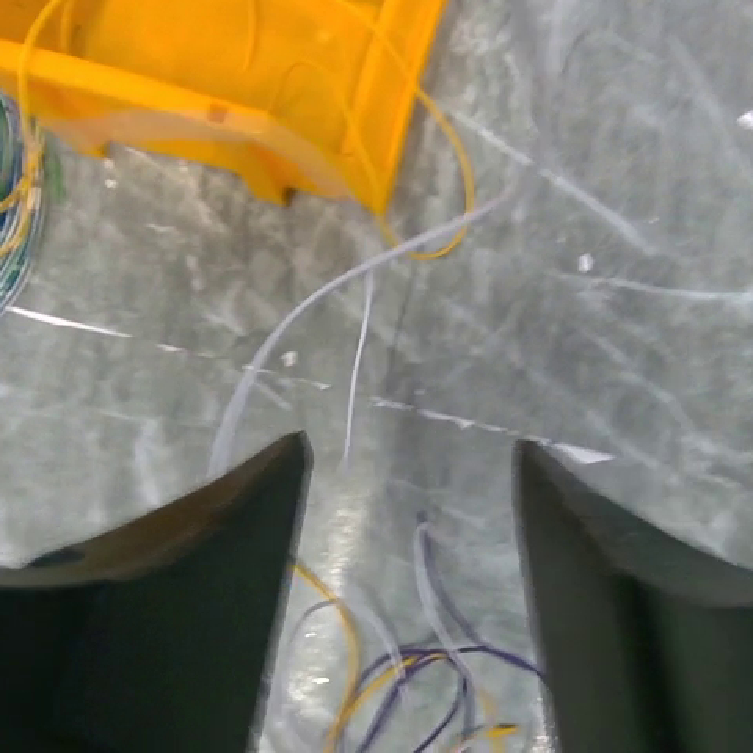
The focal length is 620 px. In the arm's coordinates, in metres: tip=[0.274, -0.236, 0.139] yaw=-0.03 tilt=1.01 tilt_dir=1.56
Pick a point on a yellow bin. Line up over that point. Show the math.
Yellow bin: at (276, 93)
Where the gripper would land: (430, 457)
Error right in the picture ≈ -0.076 m
Error up in the picture ≈ 0.171 m
Picture right, in the arm's axes = (cos(yaw), sin(yaw)) = (cos(-0.03), sin(-0.03)) = (1.000, -0.030)
Picture up, in the arm's axes = (-sin(yaw), cos(yaw)) = (0.030, 1.000)
Move = error right × picture right + error up × picture up = -0.076 × (1.000, -0.030) + 0.171 × (0.030, 1.000) = (-0.071, 0.173) m
New position = tip + move = (0.274, -0.236) + (-0.071, 0.173) = (0.203, -0.063) m
Distance to move = √((-0.071)² + 0.173²) = 0.187 m
Lined up before the move (within 0.02 m)? 0.187 ≥ 0.02, so no
